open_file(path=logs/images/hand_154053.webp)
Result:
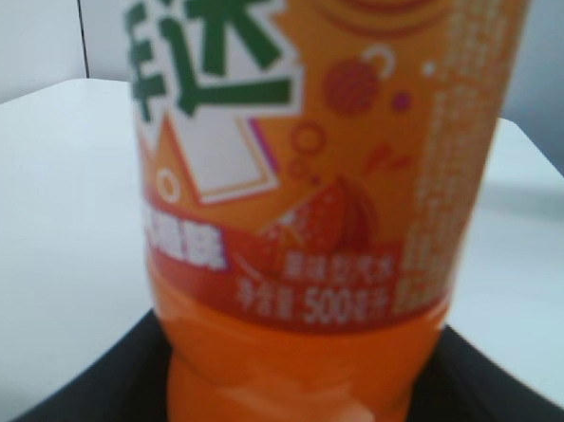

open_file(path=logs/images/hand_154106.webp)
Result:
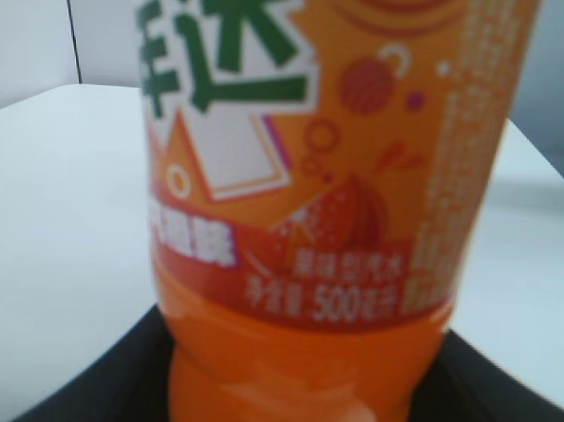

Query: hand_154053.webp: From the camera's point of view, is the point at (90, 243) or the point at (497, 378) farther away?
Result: point at (90, 243)
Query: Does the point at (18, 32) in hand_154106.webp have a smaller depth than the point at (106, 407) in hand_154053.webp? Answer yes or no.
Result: No
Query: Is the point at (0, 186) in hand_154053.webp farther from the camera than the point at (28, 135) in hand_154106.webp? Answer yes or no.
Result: No
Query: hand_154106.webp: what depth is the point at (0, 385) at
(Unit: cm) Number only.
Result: 17.6
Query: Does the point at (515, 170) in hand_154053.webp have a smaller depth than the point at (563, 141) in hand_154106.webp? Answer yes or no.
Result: Yes
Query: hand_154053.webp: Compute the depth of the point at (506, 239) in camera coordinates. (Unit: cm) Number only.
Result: 29.1
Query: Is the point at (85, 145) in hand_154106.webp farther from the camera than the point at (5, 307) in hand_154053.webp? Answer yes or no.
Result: Yes
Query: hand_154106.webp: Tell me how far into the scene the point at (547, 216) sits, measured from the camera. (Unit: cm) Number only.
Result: 32.0
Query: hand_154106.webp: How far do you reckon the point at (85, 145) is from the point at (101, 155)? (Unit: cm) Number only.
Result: 2.6
